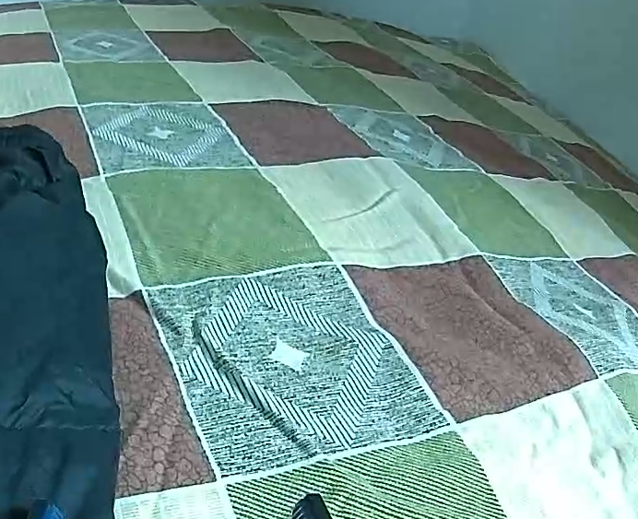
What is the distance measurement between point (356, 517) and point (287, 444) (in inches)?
1.40

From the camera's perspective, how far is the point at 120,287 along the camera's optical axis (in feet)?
0.776

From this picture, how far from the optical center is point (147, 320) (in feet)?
0.734

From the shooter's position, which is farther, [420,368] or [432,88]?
[432,88]

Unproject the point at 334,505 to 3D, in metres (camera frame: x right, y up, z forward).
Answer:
(0.007, -0.078, 0.171)

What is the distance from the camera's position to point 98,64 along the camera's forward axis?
461 millimetres

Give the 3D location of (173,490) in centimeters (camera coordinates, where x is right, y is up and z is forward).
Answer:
(-4.4, -7.2, 16.1)

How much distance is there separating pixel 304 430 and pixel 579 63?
77.3 centimetres

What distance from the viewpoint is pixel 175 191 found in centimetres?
31.3

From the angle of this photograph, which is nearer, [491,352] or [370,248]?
[491,352]

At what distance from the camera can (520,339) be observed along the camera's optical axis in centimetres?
27.6

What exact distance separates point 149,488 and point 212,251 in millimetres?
137

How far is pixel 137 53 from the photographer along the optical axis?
499mm

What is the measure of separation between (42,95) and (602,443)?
429mm

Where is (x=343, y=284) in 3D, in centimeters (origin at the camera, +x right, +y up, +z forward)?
(1.2, -1.2, 27.7)

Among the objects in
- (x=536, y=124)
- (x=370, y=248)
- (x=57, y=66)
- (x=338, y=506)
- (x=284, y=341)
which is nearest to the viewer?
(x=338, y=506)

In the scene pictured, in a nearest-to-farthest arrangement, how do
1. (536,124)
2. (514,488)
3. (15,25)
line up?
(514,488), (15,25), (536,124)

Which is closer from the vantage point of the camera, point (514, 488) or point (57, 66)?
point (514, 488)

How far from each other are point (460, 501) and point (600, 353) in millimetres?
152

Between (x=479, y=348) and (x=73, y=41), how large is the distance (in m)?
0.475

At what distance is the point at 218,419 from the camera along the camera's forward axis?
0.626 ft

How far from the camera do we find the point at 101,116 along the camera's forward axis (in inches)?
14.77

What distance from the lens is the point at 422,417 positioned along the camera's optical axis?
0.217 metres
